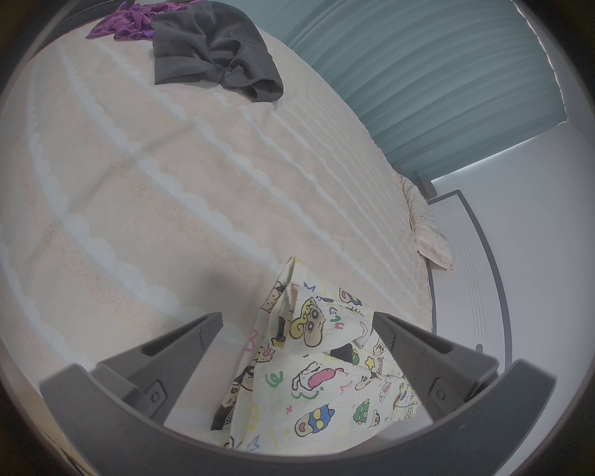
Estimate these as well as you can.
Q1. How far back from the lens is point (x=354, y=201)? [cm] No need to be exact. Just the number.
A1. 34

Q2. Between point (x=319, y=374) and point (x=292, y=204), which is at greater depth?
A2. point (x=292, y=204)

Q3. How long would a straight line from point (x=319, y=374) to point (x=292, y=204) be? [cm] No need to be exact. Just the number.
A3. 20

